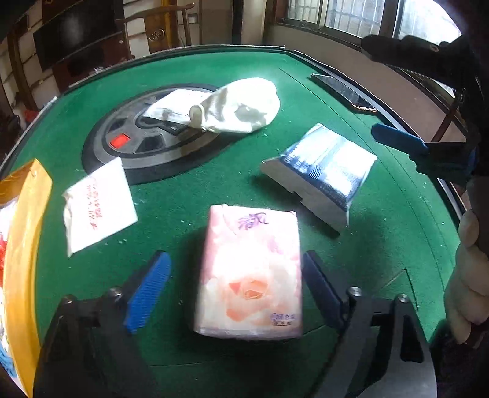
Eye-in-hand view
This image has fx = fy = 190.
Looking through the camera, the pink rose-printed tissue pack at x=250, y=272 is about 9.0 cm away.
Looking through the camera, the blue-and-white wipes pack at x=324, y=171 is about 13.6 cm away.
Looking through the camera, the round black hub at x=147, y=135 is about 19.0 cm away.
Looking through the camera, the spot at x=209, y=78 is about 29.3 cm away.
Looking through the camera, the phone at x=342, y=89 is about 29.6 cm away.
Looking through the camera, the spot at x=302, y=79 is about 32.1 cm away.
